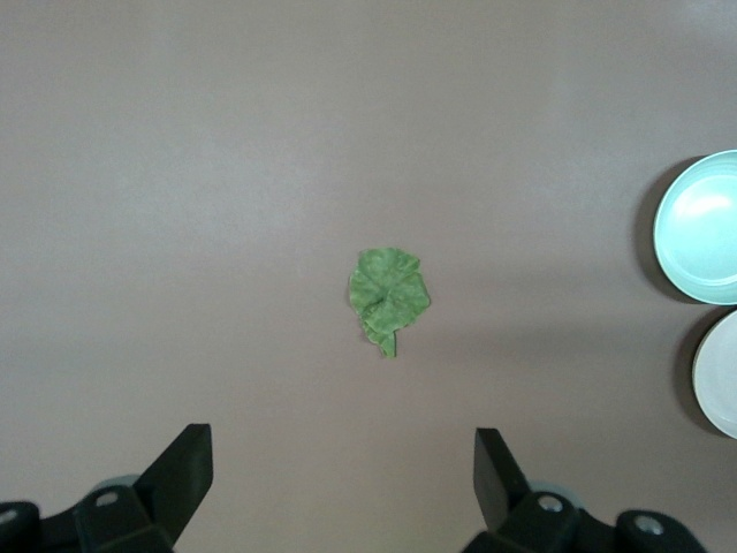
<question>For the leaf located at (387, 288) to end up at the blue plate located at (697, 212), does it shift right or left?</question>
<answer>Right.</answer>
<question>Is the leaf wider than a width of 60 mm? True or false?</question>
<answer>True.</answer>
